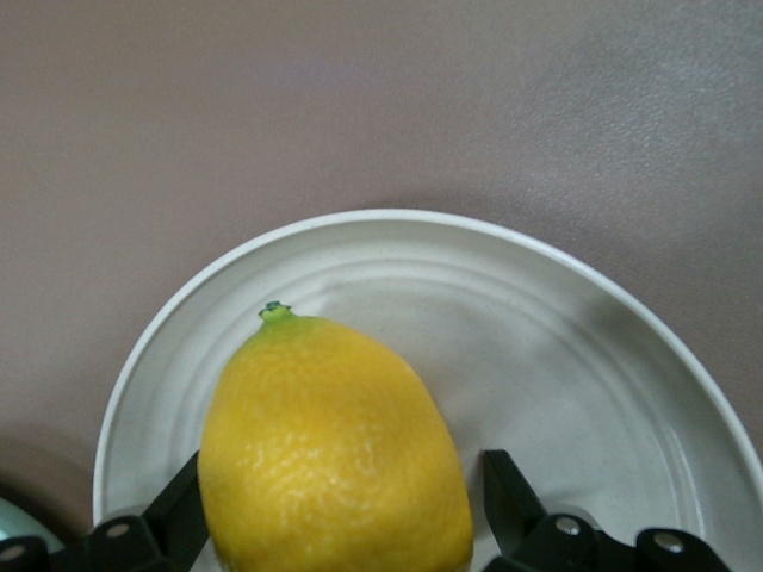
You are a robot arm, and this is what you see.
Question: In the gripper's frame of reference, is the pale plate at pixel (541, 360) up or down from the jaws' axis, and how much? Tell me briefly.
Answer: Go 0.041 m up.

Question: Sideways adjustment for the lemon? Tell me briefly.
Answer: 0.001 m to the left to line up with the lemon.

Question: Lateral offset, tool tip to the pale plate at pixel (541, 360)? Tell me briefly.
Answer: Probably 0.057 m to the right.

